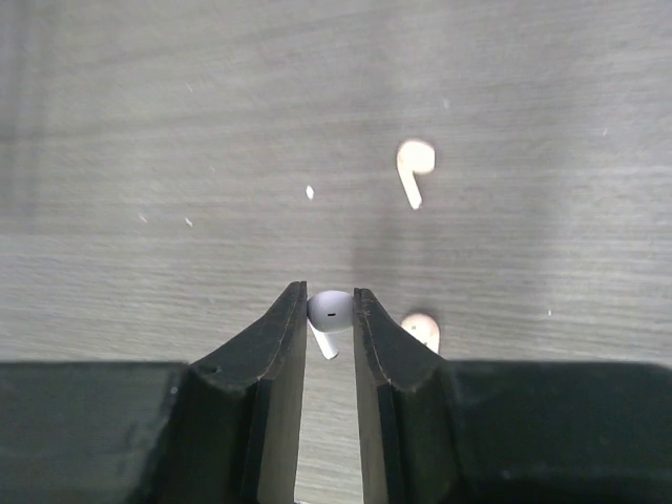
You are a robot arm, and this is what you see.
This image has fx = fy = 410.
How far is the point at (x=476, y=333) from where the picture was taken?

About 20.5 cm

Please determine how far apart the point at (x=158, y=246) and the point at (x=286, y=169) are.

About 10.0 cm

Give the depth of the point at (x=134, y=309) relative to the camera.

About 26.9 cm

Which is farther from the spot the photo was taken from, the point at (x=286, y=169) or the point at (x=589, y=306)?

The point at (x=286, y=169)

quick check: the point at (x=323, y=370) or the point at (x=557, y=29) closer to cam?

The point at (x=557, y=29)

